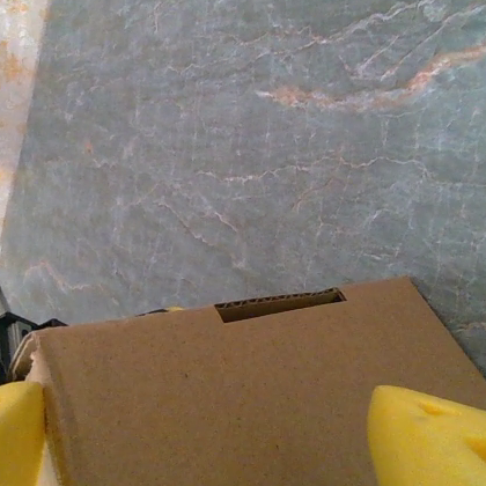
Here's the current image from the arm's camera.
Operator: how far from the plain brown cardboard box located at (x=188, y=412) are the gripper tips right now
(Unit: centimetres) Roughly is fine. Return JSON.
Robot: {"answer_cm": 1}
